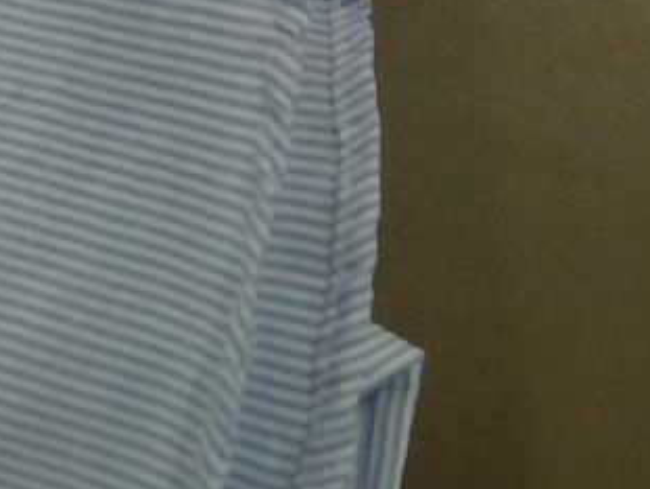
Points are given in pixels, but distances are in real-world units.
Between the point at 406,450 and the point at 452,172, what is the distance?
0.166 feet

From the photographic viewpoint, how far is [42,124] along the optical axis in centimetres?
16.5

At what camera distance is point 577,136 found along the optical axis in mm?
177

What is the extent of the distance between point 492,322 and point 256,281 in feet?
0.147

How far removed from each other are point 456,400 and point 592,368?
25 mm

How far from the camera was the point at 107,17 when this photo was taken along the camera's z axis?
0.166m

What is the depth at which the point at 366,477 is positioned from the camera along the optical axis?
16.5cm

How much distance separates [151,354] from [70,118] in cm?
4.3

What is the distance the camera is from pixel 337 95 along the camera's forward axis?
0.530ft

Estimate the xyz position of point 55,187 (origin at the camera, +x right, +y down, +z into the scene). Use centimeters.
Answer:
(-4.6, -1.0, 16.4)

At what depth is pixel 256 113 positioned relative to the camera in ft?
0.529

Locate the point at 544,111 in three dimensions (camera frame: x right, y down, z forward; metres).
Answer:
(0.040, -0.024, 0.177)

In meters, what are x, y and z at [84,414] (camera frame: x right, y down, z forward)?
(-0.040, 0.028, 0.160)

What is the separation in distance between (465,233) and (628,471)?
0.051 m

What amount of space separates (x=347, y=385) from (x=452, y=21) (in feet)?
0.229

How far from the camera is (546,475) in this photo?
0.573 ft

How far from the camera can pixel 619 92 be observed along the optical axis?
0.178m

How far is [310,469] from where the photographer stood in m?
0.161
